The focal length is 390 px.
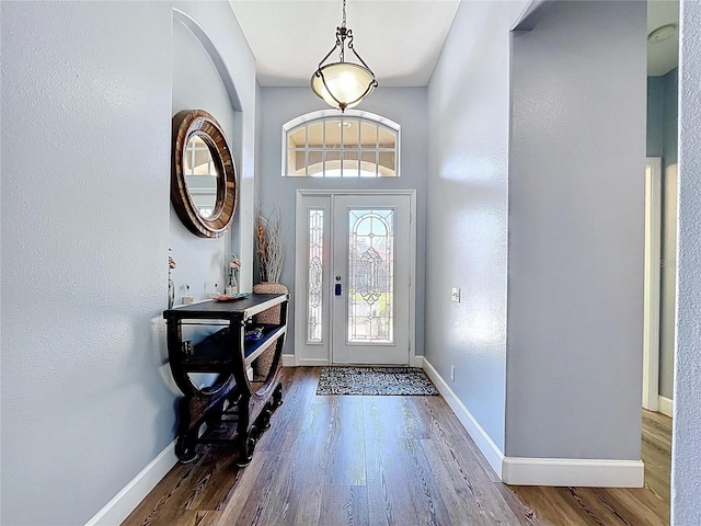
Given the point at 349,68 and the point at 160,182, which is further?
the point at 349,68

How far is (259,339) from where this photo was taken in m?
2.77

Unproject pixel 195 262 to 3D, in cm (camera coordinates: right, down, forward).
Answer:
(-109, 0, 270)

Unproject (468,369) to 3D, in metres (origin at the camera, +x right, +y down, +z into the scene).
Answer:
(0.85, 0.77, 2.78)

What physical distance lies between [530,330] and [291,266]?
295 cm

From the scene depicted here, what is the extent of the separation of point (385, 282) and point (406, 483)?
8.67 ft

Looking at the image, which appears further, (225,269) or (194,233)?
(225,269)

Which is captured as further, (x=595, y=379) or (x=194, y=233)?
(x=194, y=233)

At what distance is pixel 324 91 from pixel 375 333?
2802 mm

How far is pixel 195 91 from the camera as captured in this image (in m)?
2.68

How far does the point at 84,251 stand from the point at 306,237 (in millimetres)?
3093

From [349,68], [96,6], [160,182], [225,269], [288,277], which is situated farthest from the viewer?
[288,277]

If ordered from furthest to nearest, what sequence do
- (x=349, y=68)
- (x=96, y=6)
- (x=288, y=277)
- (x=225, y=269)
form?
(x=288, y=277), (x=225, y=269), (x=349, y=68), (x=96, y=6)

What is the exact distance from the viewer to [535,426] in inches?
82.5

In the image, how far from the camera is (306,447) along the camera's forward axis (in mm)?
2469

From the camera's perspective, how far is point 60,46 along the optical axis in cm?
137

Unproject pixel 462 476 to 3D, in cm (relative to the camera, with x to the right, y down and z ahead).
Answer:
(63, 119, 215)

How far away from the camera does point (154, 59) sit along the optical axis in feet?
6.50

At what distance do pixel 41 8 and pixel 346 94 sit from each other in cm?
168

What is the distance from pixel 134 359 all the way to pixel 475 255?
83.7 inches

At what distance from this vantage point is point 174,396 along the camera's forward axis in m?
2.22

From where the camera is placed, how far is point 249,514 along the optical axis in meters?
1.79

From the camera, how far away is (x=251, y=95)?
378 centimetres
